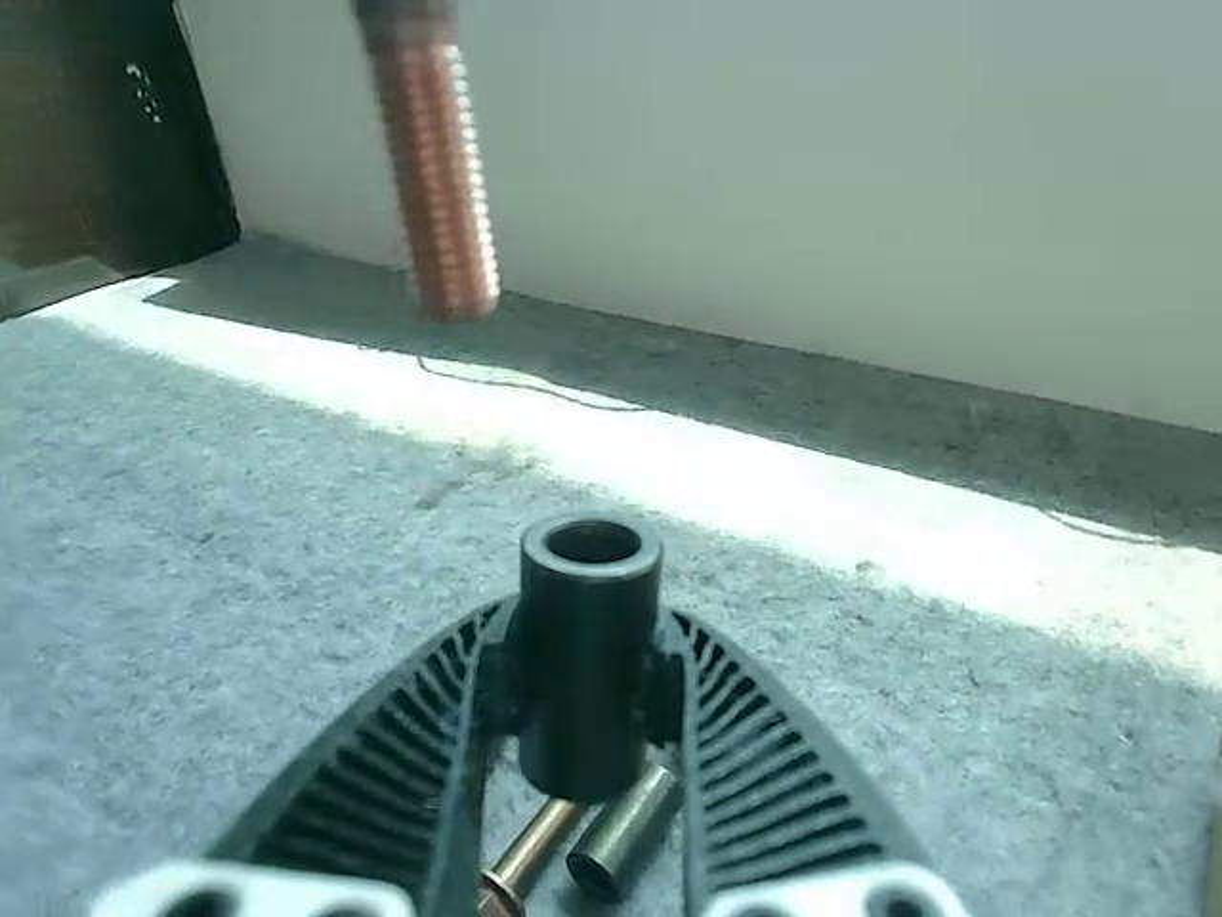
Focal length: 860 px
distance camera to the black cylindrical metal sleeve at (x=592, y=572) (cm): 10.8
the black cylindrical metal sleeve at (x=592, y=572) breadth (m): 0.018
